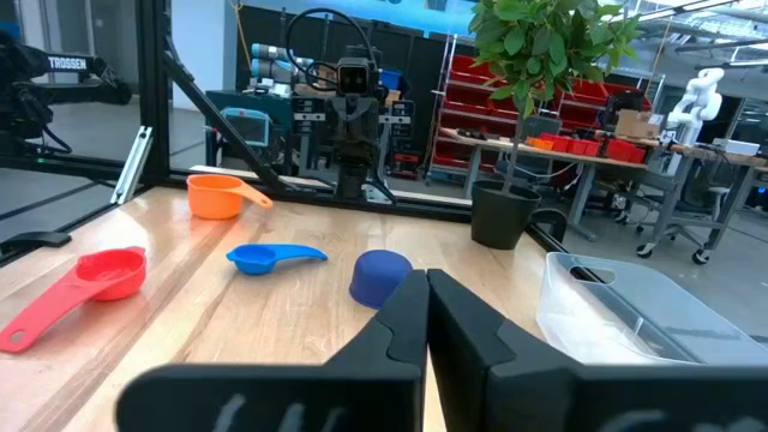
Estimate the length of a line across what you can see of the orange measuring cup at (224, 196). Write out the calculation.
True size ~ 11.4 cm
Edge pixels: (189, 196), (267, 196)
Apparent size = 267 - 189 = 78 px
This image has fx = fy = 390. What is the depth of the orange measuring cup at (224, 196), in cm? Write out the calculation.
Depth = focal length * true size / apparent size = 390 * 11.4 / 78 = 57.0 cm
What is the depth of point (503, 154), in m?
3.62
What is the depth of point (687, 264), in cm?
312.8
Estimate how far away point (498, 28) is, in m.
0.52
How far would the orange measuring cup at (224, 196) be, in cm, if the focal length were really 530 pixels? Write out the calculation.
Depth = focal length * true size / apparent size = 530 * 11.4 / 78 = 77.5 cm
